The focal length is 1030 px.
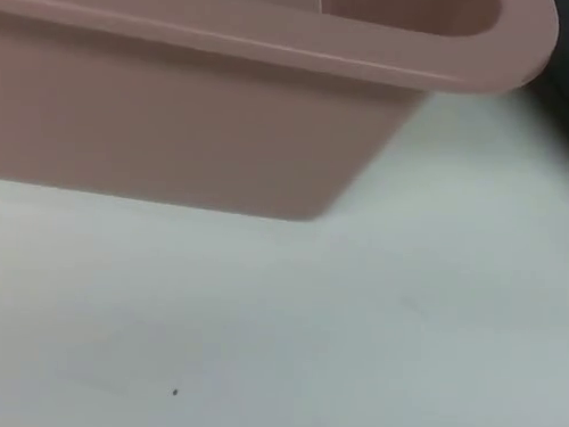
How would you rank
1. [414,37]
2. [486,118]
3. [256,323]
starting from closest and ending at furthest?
[414,37] < [256,323] < [486,118]

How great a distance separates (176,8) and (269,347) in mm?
98

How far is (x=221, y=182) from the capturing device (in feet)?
0.895

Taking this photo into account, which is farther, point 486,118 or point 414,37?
point 486,118

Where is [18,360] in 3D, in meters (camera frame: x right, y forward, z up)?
(-0.062, 0.244, -0.034)

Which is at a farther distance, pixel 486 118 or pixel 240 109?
pixel 486 118

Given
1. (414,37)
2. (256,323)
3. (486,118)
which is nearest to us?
(414,37)

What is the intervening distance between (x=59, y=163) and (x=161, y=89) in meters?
0.048

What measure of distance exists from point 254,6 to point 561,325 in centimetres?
14.1

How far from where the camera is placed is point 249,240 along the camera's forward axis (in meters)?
0.285

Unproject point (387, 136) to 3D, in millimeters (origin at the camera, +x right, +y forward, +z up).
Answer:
(25, 248, 19)

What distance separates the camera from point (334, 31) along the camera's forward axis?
209 millimetres

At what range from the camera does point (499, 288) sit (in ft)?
0.971

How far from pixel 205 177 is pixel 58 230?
0.041 meters

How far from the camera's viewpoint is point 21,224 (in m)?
0.270

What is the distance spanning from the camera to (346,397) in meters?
0.259

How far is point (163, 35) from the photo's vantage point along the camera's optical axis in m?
0.201

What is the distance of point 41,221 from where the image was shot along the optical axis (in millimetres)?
272

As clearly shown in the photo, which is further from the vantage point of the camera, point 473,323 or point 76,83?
point 473,323

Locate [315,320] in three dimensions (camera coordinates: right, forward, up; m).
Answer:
(0.008, 0.272, -0.028)

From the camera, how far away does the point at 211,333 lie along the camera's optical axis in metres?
0.262

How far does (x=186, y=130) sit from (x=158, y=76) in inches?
0.95

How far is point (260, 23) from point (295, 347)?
0.310 feet
